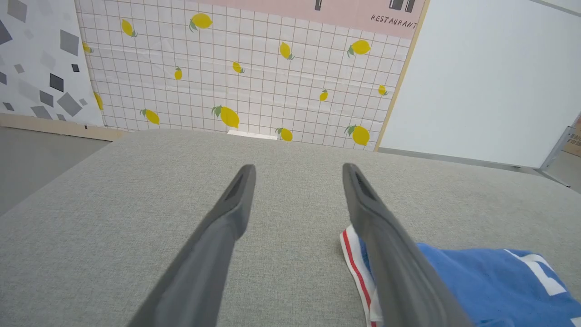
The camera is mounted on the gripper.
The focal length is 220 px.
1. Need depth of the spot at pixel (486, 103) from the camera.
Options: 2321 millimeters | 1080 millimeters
1080 millimeters
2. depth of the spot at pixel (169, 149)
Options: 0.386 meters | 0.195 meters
0.386 meters
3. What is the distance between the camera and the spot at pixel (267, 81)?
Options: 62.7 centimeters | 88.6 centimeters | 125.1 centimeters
88.6 centimeters
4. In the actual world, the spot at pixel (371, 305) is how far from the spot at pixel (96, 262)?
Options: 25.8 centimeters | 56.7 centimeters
25.8 centimeters
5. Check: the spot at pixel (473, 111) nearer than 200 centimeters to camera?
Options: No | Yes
Yes
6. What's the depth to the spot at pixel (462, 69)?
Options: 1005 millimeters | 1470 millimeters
1005 millimeters
